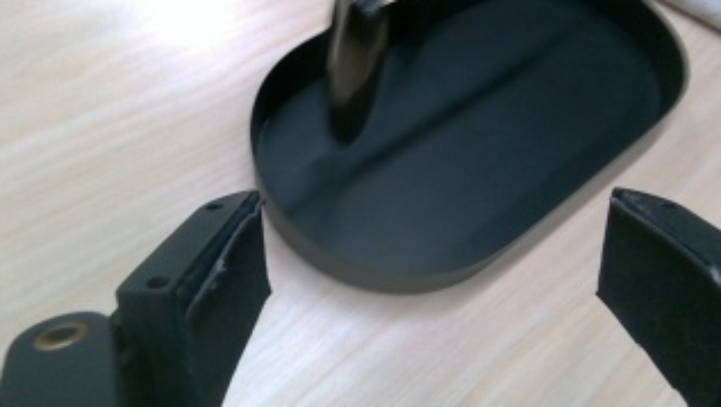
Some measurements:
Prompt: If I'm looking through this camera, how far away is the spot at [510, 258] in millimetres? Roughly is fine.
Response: 253 millimeters

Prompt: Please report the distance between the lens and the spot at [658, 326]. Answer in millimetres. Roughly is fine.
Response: 81 millimeters

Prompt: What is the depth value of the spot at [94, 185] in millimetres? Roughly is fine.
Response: 246 millimeters

